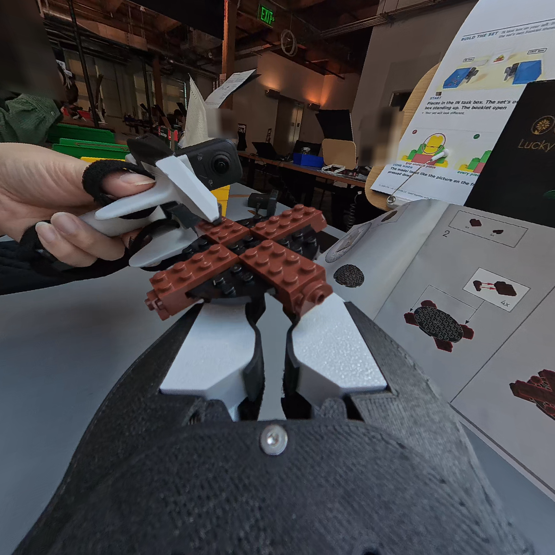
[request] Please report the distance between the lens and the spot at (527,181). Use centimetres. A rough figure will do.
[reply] 19 cm.
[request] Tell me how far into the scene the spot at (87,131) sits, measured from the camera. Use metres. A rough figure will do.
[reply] 1.24 m.
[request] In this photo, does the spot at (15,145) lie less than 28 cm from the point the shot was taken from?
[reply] Yes.
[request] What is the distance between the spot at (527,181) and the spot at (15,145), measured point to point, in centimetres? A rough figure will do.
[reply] 38 cm.
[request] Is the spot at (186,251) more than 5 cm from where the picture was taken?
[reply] Yes.
